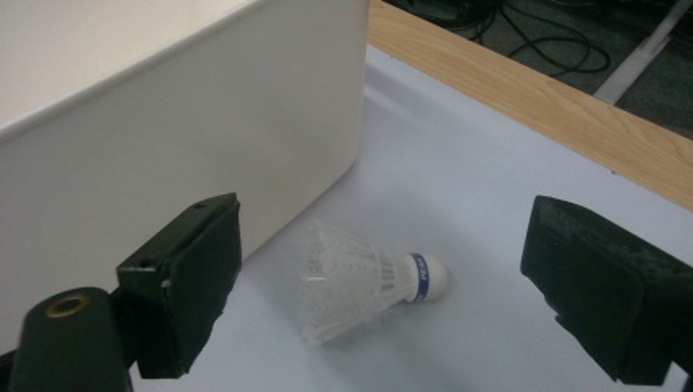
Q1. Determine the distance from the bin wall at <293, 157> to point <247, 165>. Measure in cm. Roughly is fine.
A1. 3 cm

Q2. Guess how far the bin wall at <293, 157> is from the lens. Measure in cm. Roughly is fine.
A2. 18 cm

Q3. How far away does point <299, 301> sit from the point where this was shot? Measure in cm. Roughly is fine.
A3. 20 cm

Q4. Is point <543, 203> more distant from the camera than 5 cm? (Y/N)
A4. Y

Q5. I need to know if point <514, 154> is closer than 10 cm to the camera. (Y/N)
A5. N

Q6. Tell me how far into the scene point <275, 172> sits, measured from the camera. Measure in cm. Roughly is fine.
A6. 17 cm

